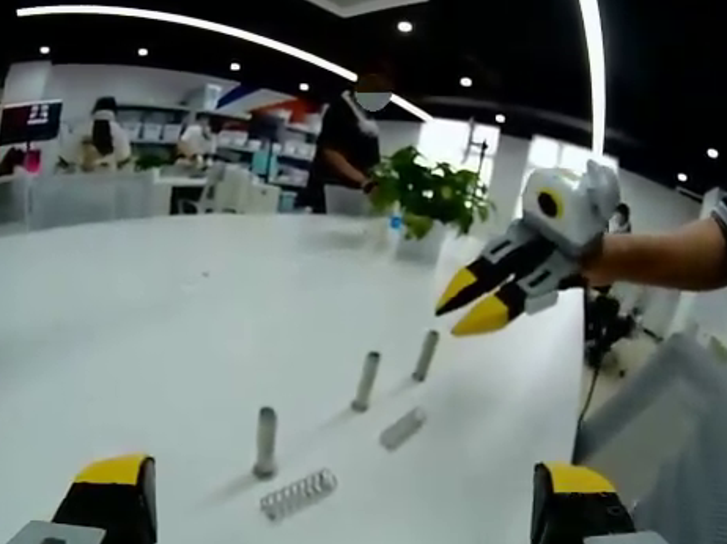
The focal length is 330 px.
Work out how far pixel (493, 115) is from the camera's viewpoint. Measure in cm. 452.8 centimeters from the camera.
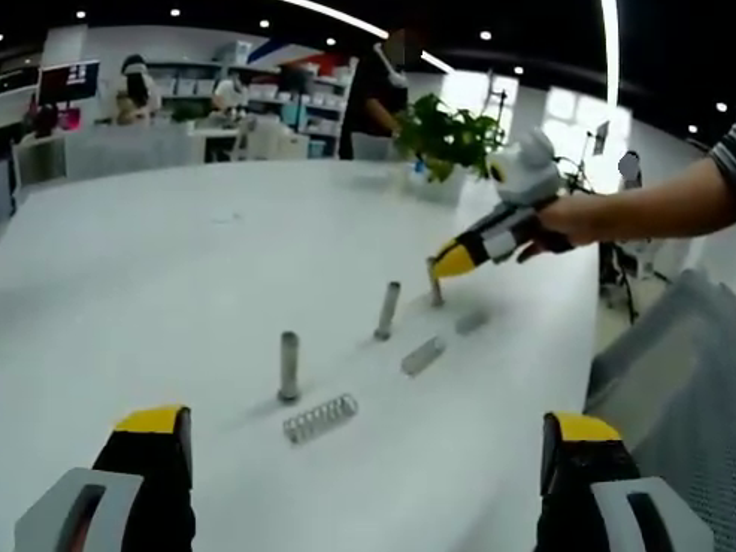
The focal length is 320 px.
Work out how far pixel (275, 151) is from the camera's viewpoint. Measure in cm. 271.7 centimeters from the camera.
